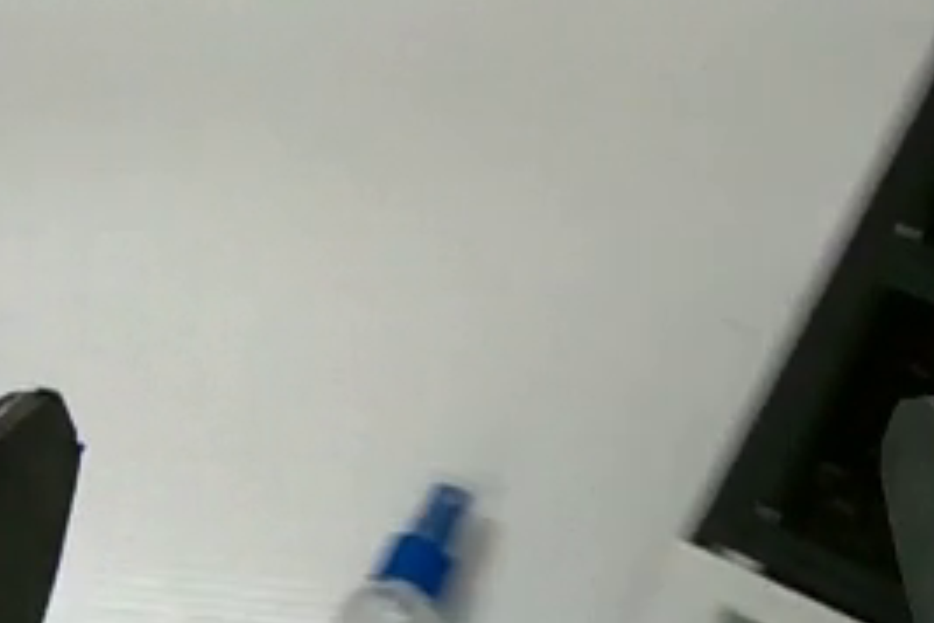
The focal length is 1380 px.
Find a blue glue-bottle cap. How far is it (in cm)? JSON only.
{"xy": [425, 554], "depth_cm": 43.2}
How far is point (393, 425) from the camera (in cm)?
48.4
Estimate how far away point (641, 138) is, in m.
0.550
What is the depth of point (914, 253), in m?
0.358
